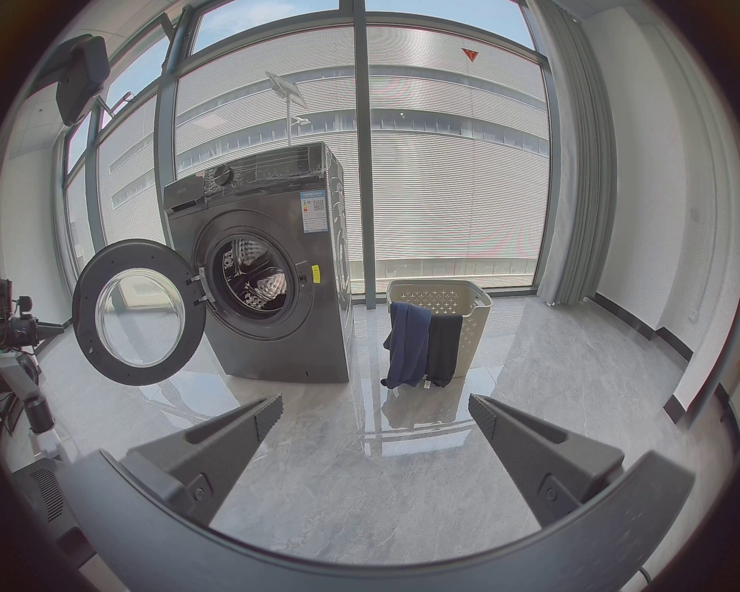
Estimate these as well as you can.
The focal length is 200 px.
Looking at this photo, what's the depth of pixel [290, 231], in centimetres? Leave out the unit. 51.5
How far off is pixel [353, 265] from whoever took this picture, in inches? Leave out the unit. 53.2
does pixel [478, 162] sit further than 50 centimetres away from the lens Yes.
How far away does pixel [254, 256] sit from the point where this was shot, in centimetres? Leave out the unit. 84.6
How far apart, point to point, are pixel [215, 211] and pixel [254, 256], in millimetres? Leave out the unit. 383
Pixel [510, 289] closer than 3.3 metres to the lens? Yes.
